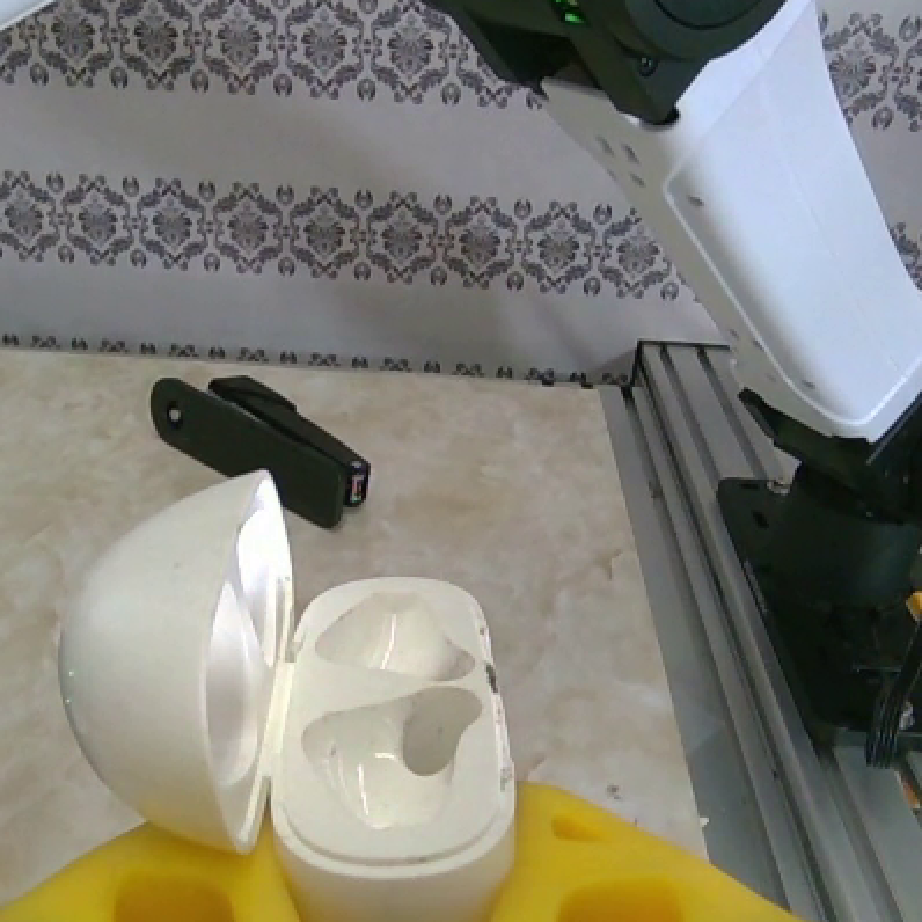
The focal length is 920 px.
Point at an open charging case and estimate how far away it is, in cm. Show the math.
Position in the image: (394, 747)
Edges: (133, 531), (491, 896)
Size in the image = sqrt((491 - 133)**2 + (896 - 531)**2) = 511 px
True size ~ 4.2 cm
Distance = focal length * true size / size in the image = 920 * 4.2 / 511 = 7.6 cm
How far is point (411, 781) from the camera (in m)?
0.077
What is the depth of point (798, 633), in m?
0.420
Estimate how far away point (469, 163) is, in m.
0.657
